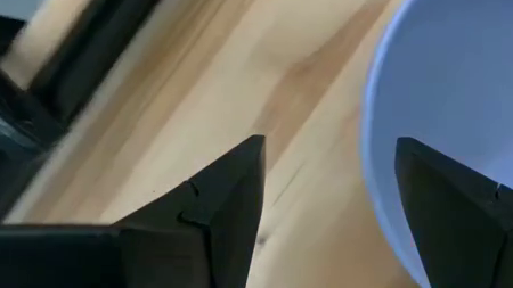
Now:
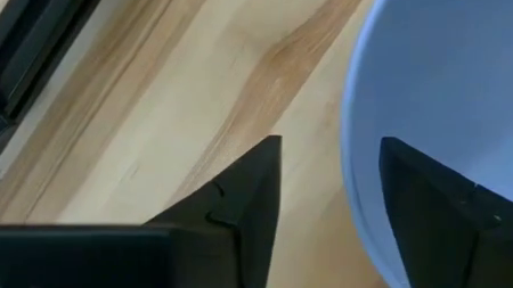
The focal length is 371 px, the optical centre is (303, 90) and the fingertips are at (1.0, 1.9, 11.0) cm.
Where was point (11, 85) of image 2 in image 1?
[68, 98]
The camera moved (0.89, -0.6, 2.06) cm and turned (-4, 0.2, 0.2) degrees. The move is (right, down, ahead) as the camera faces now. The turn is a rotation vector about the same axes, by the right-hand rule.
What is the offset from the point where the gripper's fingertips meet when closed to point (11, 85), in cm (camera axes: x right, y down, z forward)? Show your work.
In image 1: (68, 98)
Lens distortion: small
Without the rotation = (68, 98) rotated by (4, -0.2, -0.2) degrees = (66, 73)
Shift in x = 66 - 11 = 55 px
Pixels from centre = 66 - 303 = -237 px
Depth = (focal length * move right - pixels from centre * move ahead) / shift = (371 * 0.89 - (-237) * 2.06) / 55 = (330.19 - (-488.22)) / 55 = 818.41 / 55 = 14.9 cm
Right of the camera ~ -11.9 cm
Down from the camera ~ -0.2 cm
Offset = (right, down, depth) - fingertips = (-11.9, -0.2, 14.9) - (1.0, 1.9, 11.0) = (-12.9, -2.1, 3.9) cm
If I closed now, would that point be between the fingertips? no
